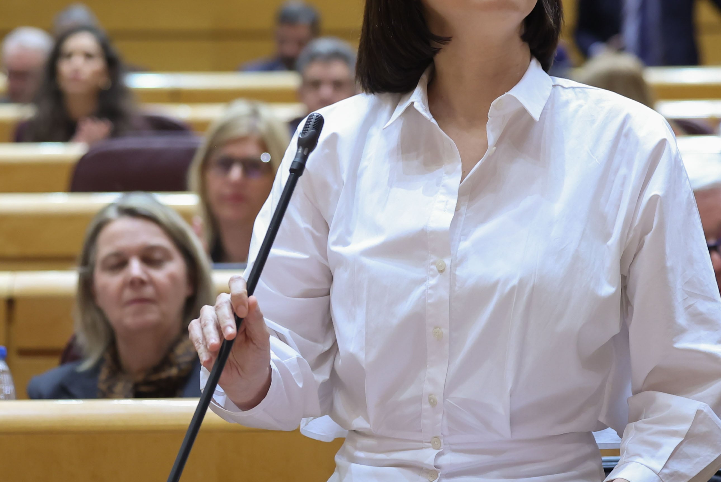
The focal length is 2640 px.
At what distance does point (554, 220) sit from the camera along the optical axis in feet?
7.68

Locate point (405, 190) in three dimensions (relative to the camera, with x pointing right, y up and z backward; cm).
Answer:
(4, 5, -245)

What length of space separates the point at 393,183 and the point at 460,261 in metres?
0.16

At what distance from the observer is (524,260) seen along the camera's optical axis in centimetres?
231

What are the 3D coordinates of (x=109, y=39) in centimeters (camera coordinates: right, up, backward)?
(-105, 84, -1109)

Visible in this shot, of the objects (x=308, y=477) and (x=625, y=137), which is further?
(x=308, y=477)

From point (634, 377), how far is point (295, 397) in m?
0.32

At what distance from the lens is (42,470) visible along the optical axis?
3439 mm

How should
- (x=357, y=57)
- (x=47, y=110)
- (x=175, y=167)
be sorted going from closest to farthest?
(x=357, y=57) → (x=175, y=167) → (x=47, y=110)

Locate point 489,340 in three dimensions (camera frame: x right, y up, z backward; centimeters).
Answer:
(11, -9, -230)

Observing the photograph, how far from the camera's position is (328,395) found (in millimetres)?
2553

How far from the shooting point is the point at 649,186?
2362 mm

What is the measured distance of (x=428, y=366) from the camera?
2.32m

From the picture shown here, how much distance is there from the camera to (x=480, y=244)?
2347mm

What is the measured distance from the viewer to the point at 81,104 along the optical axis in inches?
385

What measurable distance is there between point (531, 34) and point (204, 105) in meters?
8.96

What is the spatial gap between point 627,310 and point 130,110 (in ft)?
24.3

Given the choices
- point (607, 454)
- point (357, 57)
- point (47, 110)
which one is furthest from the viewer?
point (47, 110)

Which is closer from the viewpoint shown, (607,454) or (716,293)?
(716,293)

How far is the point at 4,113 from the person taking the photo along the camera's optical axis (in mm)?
10432

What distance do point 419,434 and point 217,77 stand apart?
9840 millimetres

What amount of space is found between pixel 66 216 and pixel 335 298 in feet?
14.4

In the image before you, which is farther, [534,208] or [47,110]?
[47,110]
